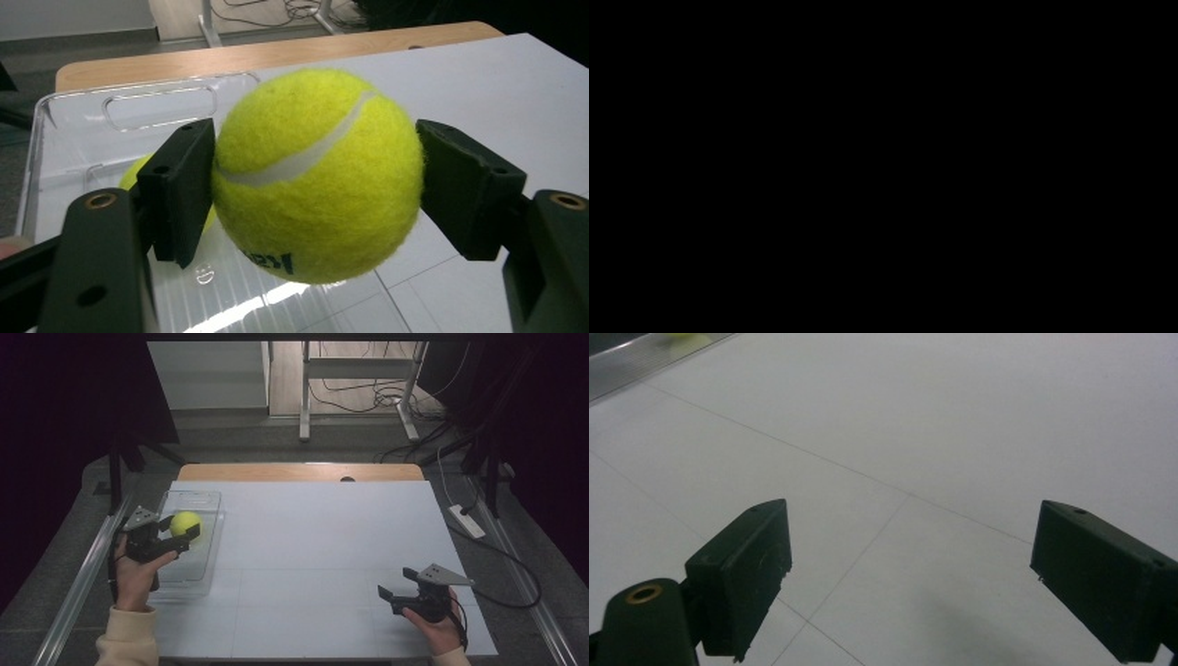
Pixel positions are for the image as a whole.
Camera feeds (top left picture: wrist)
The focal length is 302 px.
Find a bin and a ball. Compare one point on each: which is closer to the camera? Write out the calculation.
Bin: at (68, 131), depth ≈ 23.2 cm
Ball: at (316, 172), depth ≈ 6.4 cm
Compare the depths: 6.4 < 23.2
Closer to the camera: ball
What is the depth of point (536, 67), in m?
0.51
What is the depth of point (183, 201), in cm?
7.7
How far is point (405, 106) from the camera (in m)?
0.38
